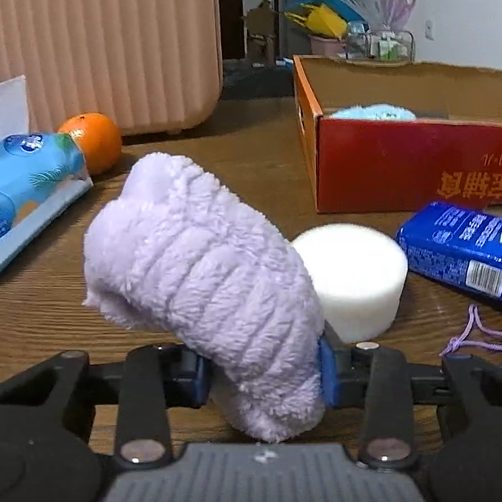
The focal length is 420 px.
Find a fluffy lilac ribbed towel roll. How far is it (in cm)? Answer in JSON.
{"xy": [202, 276], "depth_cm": 10.2}
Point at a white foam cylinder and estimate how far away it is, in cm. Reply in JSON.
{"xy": [356, 282], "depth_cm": 18.5}
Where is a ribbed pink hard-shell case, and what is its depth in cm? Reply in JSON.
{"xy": [83, 23], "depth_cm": 33.9}
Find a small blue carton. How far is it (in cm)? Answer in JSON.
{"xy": [466, 249], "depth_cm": 20.3}
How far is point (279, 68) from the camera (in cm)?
115.7
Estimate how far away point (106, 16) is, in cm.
33.9
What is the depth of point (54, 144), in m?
0.287
